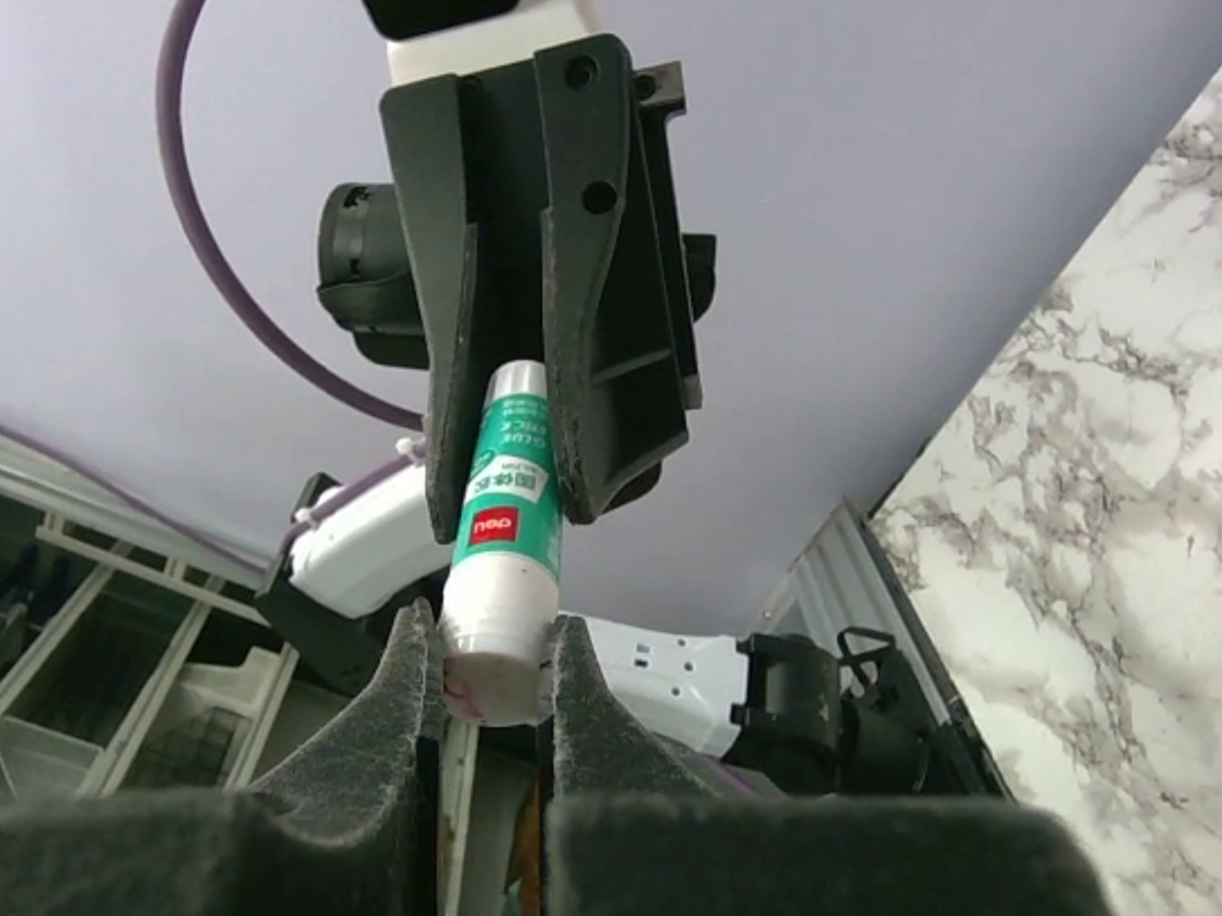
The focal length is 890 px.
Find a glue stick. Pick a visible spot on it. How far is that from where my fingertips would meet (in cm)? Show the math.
Where the fingertips would meet: at (514, 631), depth ≈ 14.9 cm
Glue stick: at (500, 597), depth ≈ 13.9 cm
Forward = object depth − fingertip depth = 13.9 − 14.9 = -1.0 cm
Right of the fingertips ≈ -0.2 cm
Down from the fingertips ≈ -0.7 cm
Total distance = √(forward² + right² + down²) = √((-1.0)² + (-0.2)² + (-0.7)²) = 1.2 cm
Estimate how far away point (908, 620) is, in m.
0.669
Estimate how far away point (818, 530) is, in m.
0.842
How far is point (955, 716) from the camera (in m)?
0.582
